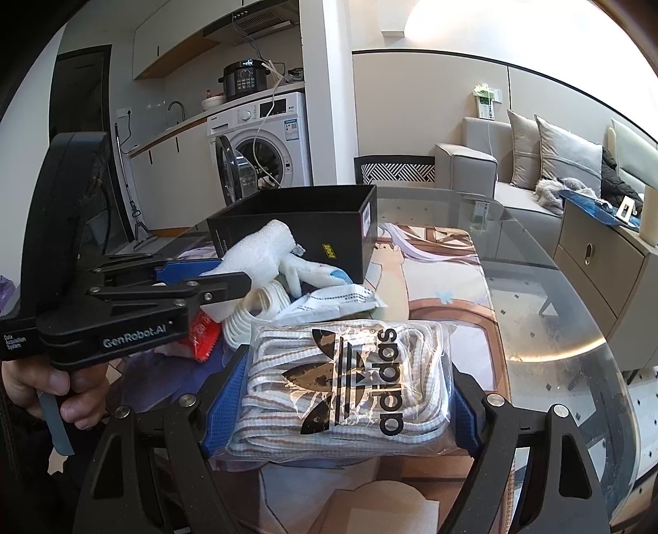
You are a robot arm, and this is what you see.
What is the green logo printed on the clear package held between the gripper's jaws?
The logo is black, not green; it is the Adidas logo.
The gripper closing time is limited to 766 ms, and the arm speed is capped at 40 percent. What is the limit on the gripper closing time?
766 ms
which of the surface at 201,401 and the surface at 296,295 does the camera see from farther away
the surface at 296,295
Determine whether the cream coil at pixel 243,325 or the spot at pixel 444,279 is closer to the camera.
the cream coil
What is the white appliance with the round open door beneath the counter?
A washing machine
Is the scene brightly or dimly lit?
Brightly lit
